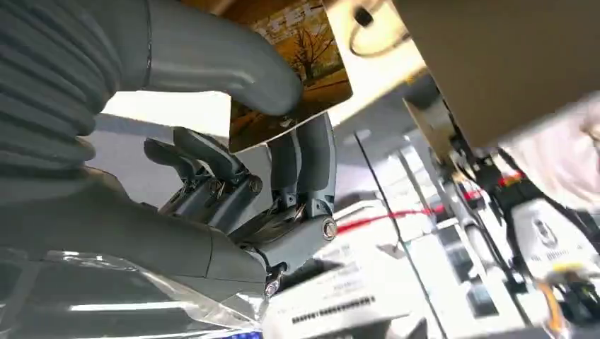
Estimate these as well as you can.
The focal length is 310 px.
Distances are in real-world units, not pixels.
### Next, the distance between pixel <492, 138> and pixel <555, 304>. Reply in plain English.
A string stretched from pixel <492, 138> to pixel <555, 304> would measure 5.5 feet.

### Checking: how far is pixel <555, 304> from my camera right now? Reply in plain English.
Relative to the camera, pixel <555, 304> sits at a depth of 4.5 feet.

### Give me the range from the camera to pixel <298, 296>. Reply in plain English.
As far as I can tell, pixel <298, 296> is 15.3 feet from the camera.

### For pixel <348, 284> and pixel <482, 128>, which is farther from the camera? Reply in plain English.
Seen from the camera, of pixel <348, 284> and pixel <482, 128> the further one is pixel <348, 284>.

### Straight-line distance, pixel <348, 284> to pixel <482, 128>? Reply in plain English.
The vector from pixel <348, 284> to pixel <482, 128> has a length of 14.6 feet.

